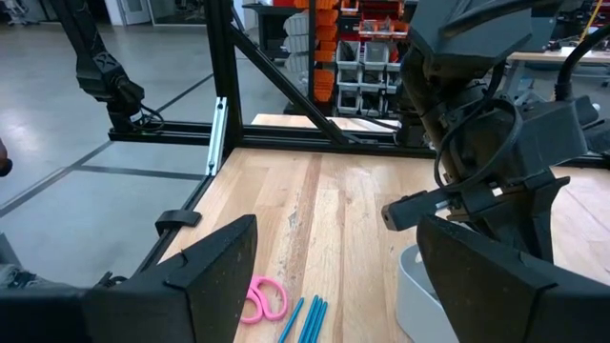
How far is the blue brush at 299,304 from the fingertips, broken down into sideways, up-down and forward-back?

Left by 1.9 cm, then down by 19.4 cm, then forward by 16.7 cm.

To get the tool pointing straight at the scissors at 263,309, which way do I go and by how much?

Left by 5.7 cm, then down by 19.4 cm.

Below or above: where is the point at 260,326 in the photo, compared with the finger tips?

Below.

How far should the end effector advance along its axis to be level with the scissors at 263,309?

Around 16.0 cm.

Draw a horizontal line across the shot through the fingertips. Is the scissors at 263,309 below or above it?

Below.

